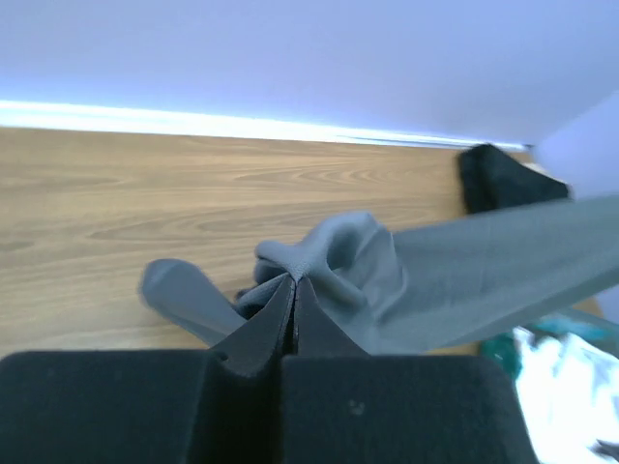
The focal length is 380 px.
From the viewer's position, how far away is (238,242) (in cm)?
49.8

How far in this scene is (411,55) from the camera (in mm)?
527

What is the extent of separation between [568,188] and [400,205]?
1.297ft

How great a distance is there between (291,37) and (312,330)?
45.1cm

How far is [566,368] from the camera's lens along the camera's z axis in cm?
56.4

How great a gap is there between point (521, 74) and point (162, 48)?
557 mm

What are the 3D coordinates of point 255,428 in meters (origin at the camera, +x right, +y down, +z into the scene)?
(-0.008, 0.028, 0.056)

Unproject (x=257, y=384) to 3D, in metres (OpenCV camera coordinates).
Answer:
(-0.007, 0.019, 0.048)

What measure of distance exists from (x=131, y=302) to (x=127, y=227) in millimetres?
90

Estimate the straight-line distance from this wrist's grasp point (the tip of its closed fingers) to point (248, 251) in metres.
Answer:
0.358

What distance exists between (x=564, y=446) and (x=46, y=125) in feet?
2.567

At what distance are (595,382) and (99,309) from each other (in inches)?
27.20

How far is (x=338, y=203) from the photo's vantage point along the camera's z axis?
0.586 m

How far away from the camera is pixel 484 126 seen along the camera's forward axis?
758mm

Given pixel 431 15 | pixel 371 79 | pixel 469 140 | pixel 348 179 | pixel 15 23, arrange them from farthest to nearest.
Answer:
1. pixel 469 140
2. pixel 348 179
3. pixel 371 79
4. pixel 431 15
5. pixel 15 23

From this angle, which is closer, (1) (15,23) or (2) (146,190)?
(1) (15,23)

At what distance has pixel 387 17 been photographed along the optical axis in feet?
1.502

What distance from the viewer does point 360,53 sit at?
50.4 centimetres

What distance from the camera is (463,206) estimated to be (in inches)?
27.39

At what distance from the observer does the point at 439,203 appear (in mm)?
674

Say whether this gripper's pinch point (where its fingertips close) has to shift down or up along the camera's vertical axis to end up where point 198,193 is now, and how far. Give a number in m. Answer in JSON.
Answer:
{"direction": "up", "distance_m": 0.075}

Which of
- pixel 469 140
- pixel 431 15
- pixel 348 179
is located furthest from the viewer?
pixel 469 140

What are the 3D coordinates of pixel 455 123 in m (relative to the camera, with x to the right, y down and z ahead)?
(0.274, -0.217, 0.721)

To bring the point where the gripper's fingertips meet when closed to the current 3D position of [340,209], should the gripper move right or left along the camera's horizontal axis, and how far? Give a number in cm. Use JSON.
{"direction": "right", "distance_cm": 5.1}

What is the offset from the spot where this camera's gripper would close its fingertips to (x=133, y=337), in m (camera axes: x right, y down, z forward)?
(-0.187, 0.091, 0.259)

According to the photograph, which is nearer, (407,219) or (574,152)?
(407,219)

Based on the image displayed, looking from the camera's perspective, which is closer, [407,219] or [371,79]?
[371,79]
